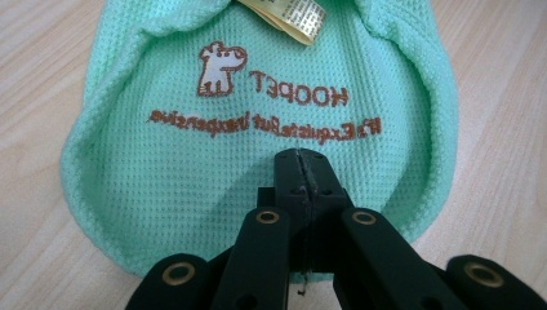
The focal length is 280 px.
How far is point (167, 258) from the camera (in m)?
0.061
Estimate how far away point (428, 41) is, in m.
0.128
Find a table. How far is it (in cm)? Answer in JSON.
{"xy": [39, 78], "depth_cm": 11.7}
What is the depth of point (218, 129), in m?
0.116
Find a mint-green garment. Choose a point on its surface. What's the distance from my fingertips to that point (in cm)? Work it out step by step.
Where the fingertips would meet: at (297, 173), depth ≈ 11.4 cm
Mint-green garment: at (258, 136), depth ≈ 10.6 cm
Forward = object depth − fingertip depth = 10.6 − 11.4 = -0.8 cm
Right of the fingertips ≈ -1.5 cm
Down from the fingertips ≈ -1.5 cm
Distance = √(forward² + right² + down²) = √((-0.8)² + (-1.5)² + (-1.5)²) = 2.3 cm
